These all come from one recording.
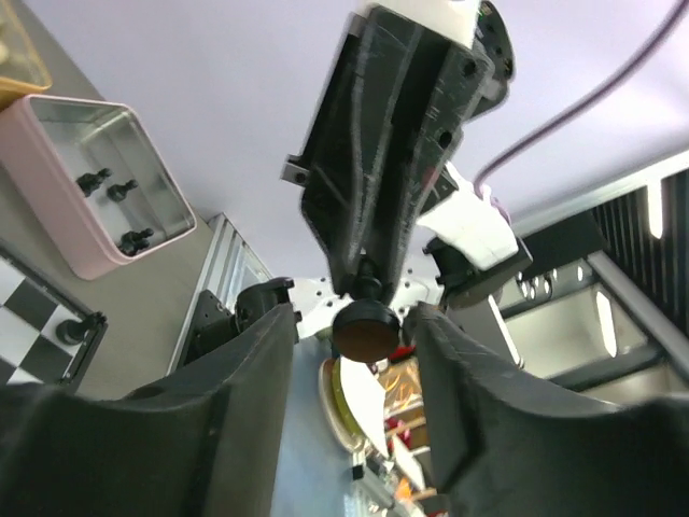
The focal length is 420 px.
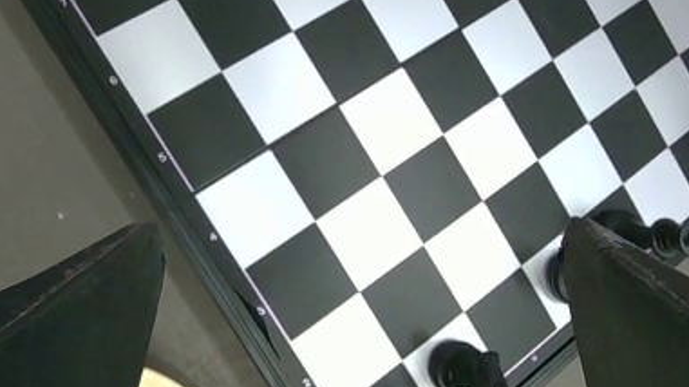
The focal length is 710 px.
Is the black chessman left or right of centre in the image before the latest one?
left
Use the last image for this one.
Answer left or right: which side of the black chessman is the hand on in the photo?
left
